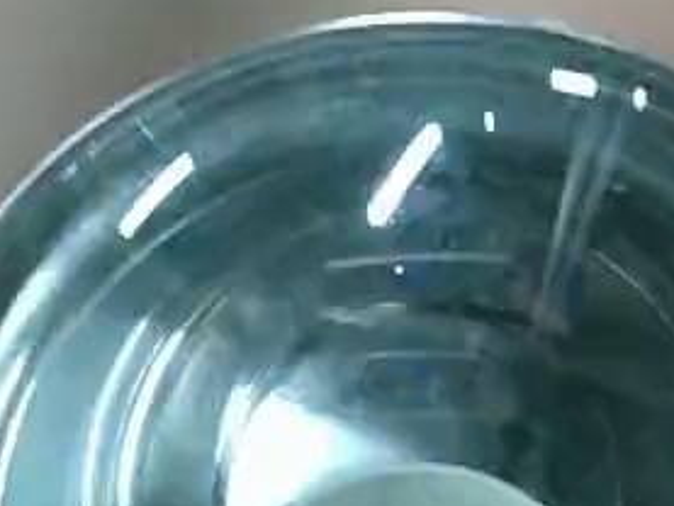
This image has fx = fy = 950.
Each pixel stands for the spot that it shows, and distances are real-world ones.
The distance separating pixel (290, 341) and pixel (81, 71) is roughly 18.3 centimetres.
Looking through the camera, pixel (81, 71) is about 35.2 centimetres away.
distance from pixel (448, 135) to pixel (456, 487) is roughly 7.6 centimetres
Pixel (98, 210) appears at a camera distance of 19.3 centimetres.
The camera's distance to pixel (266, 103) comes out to 19.0 centimetres.
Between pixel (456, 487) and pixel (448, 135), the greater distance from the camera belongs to pixel (448, 135).
